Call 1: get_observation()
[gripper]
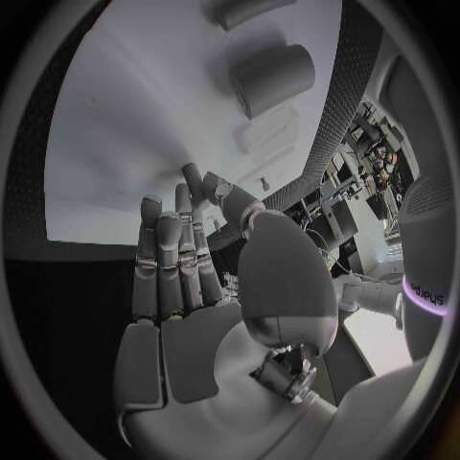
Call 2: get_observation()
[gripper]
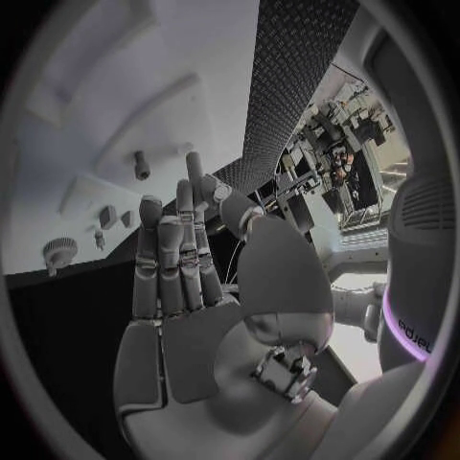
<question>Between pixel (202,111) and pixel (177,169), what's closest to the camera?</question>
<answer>Going with pixel (202,111).</answer>
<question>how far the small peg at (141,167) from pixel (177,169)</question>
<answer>approx 7.5 cm</answer>
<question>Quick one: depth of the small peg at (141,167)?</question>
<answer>The depth is 9.2 cm.</answer>
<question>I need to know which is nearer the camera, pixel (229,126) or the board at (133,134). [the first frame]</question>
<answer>The board at (133,134), by the look of it.</answer>
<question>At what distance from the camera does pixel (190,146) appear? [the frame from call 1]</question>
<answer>Looks like 11.1 cm.</answer>
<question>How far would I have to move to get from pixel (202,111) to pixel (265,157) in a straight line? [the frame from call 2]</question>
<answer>They're about 24.5 cm apart.</answer>
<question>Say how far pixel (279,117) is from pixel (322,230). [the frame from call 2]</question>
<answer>Looks like 383.4 cm.</answer>
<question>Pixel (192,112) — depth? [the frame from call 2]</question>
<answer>Looks like 9.6 cm.</answer>
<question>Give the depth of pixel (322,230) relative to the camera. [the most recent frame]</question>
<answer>Somewhere near 300.3 cm.</answer>
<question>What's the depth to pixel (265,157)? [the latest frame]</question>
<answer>About 30.6 cm.</answer>
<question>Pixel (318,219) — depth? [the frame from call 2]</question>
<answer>About 299.6 cm.</answer>
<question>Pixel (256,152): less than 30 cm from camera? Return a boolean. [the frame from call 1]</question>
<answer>true</answer>
